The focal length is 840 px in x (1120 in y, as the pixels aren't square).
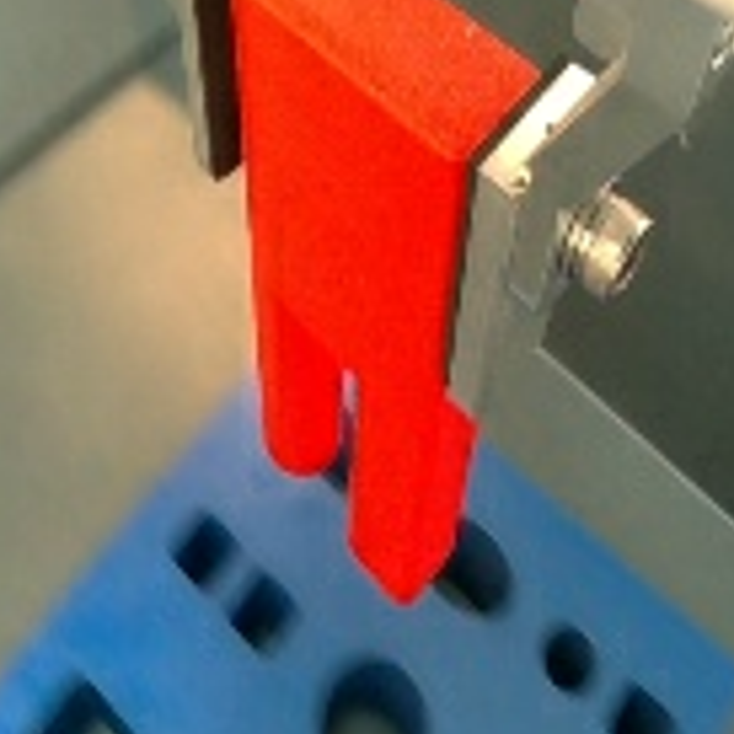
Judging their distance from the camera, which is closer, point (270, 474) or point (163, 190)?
point (270, 474)

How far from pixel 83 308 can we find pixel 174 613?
0.181m

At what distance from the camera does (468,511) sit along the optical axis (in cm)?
36.9

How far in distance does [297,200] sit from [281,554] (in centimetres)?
22.9

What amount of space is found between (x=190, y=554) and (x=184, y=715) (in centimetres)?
6.1

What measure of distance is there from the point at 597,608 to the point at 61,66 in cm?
40.7

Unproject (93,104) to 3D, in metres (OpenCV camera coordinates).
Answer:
(-0.178, -0.128, 0.537)

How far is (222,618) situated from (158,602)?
27mm

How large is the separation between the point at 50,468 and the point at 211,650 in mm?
140

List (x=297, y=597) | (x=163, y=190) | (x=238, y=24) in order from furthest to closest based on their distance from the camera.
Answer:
(x=163, y=190) > (x=297, y=597) > (x=238, y=24)

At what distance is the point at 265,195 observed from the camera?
0.147m

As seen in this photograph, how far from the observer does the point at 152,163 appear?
20.40 inches

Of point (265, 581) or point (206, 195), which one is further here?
point (206, 195)

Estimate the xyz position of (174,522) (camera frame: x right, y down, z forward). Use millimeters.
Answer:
(-84, 51, 356)

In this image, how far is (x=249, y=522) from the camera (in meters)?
0.359

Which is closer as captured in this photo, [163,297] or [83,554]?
[83,554]

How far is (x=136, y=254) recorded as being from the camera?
1.588 ft

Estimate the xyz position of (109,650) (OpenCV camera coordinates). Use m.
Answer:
(-0.104, 0.086, 0.328)

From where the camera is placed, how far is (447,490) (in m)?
0.165

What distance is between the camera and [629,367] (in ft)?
1.445

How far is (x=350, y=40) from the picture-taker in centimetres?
12.1

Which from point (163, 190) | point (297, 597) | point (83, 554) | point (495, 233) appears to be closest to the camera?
point (495, 233)

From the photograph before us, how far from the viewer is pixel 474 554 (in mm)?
380
